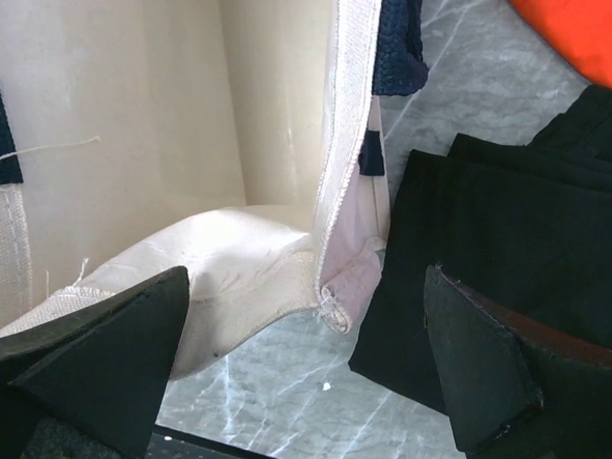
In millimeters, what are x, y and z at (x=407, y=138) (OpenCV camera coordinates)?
(86, -77, 342)

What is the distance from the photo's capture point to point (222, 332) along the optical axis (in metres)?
0.139

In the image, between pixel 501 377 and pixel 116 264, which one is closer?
pixel 501 377

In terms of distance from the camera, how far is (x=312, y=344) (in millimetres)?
351

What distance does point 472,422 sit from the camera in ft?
0.316

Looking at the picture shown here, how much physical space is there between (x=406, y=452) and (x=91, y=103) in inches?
13.52

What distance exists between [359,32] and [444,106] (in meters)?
0.254

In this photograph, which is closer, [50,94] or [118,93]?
[50,94]

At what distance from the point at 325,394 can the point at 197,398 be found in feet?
0.375

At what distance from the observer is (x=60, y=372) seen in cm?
8.2

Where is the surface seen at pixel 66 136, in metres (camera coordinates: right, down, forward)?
(-0.095, -0.037, 0.164)

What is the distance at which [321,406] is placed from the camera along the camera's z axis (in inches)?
13.78

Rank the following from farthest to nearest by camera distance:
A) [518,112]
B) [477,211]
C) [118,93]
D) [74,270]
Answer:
[518,112] > [477,211] > [118,93] > [74,270]

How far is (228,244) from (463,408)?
103mm

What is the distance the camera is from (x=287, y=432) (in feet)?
1.160

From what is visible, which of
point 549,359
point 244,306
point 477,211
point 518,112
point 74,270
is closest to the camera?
point 549,359

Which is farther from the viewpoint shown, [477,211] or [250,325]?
[477,211]

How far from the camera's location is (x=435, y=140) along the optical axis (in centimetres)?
33.9

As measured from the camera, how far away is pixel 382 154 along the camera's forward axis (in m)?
0.336

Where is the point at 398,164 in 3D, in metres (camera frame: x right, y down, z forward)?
(0.078, -0.055, 0.342)

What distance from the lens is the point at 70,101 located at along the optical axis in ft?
0.550

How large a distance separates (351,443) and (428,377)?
3.66 inches

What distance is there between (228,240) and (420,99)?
24.5 cm
